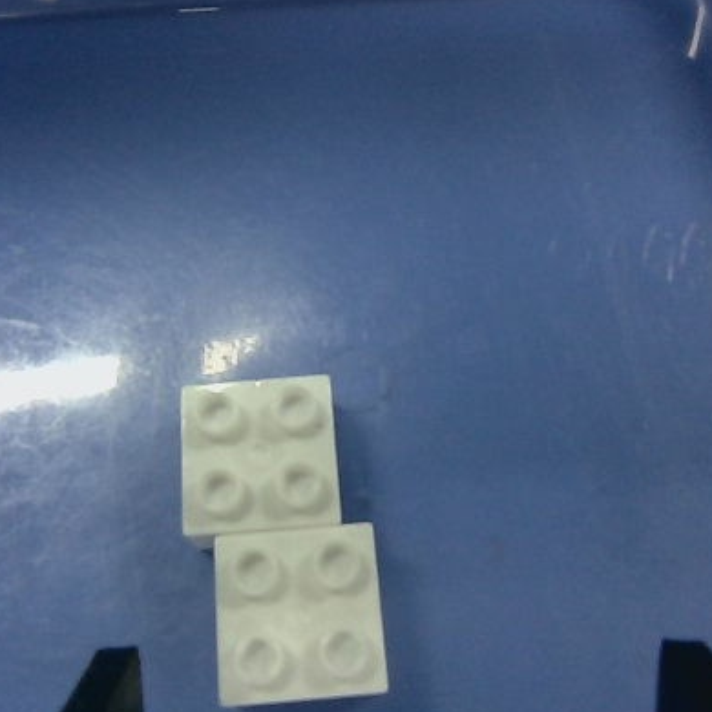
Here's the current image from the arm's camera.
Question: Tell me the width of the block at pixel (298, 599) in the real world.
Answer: 3.1 cm or so.

